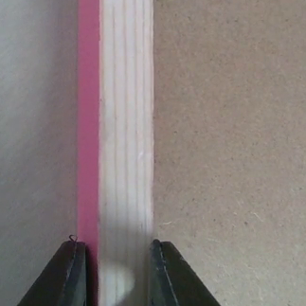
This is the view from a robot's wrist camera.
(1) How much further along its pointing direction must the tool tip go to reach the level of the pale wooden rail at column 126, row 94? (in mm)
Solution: 9 millimeters
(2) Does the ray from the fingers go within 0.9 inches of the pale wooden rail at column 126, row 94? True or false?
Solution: false
